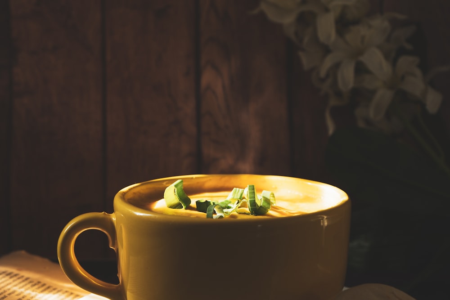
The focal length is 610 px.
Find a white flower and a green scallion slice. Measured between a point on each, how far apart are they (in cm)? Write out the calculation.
White flower: at (402, 82), depth ≈ 39.7 cm
Green scallion slice: at (176, 196), depth ≈ 27.7 cm
Offset across the image ≈ 15.3 cm
Depth offset = 39.7 - 27.7 = 12.0 cm
Total distance = √(offset across the image² + depth offset²) = √(15.3² + 12.0²) = 19.4 cm
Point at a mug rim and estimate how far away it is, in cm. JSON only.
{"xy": [245, 220], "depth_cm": 23.4}
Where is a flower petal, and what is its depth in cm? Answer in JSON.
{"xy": [376, 63], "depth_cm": 39.0}
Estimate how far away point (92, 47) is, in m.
0.461
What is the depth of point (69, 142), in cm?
47.0
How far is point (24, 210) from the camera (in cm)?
47.5
